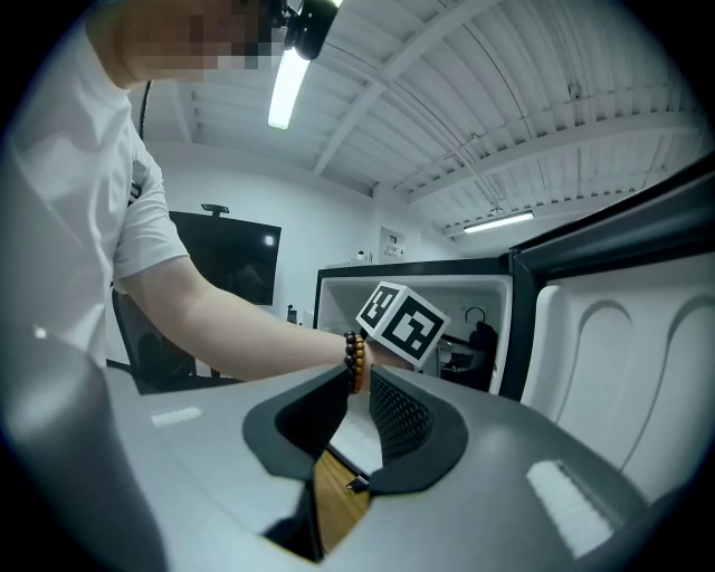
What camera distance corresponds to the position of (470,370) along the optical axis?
20.0 centimetres

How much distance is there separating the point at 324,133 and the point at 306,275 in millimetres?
1688

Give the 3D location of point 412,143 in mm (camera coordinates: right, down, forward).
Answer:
(588, -1623, 1601)

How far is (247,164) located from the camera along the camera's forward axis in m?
1.550

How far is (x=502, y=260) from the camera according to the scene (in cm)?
16.2

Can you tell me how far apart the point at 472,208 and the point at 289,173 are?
310.6 centimetres

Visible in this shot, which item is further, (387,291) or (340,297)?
(340,297)

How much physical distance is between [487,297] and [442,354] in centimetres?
23.8

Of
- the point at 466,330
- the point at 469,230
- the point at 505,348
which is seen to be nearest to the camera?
the point at 505,348

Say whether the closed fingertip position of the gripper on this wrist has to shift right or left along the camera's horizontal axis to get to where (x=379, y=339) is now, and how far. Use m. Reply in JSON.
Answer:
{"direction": "right", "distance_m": 0.024}

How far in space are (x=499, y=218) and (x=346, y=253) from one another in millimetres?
2523

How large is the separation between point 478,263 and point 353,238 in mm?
2181

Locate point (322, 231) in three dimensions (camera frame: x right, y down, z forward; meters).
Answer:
(-0.504, -0.633, 2.038)

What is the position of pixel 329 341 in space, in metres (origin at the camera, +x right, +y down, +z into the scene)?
(-0.040, 0.070, 0.192)

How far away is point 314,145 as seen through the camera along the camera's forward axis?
172.3 cm

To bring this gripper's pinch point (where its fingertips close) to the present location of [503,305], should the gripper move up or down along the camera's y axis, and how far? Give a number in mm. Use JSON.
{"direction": "up", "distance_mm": 25}

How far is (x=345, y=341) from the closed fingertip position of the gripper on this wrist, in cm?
9.4

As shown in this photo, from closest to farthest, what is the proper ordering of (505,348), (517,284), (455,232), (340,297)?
(517,284), (505,348), (340,297), (455,232)

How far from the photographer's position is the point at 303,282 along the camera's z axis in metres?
1.881

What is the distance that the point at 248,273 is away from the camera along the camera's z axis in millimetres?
1290

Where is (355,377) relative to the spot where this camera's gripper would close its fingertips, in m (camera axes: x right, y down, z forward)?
(0.000, 0.053, 0.067)

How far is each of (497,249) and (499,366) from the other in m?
4.045

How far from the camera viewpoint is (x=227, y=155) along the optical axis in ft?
4.620

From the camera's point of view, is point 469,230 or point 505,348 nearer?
point 505,348

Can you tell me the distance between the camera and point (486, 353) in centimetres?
20.6

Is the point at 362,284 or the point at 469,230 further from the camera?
the point at 469,230

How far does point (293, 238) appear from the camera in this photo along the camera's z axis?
1846 millimetres
